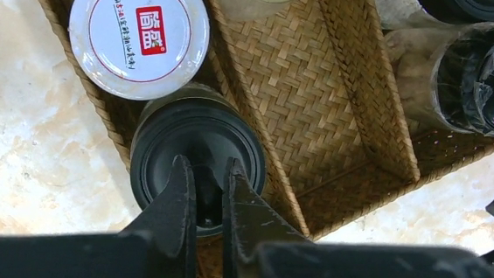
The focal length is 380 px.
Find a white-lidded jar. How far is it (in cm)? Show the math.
Pixel: (137, 29)
Opposite edges: (73, 7), (205, 51)
Apparent size = √((205 − 73)² + (51 − 7)²) = 139 px
Actual size ≈ 6.0 cm
Depth = focal length × actual size / apparent size = 380 × 6.0 / 139 = 16.4 cm
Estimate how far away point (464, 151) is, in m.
0.265
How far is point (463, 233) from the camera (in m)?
0.345
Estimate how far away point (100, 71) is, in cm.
16.6
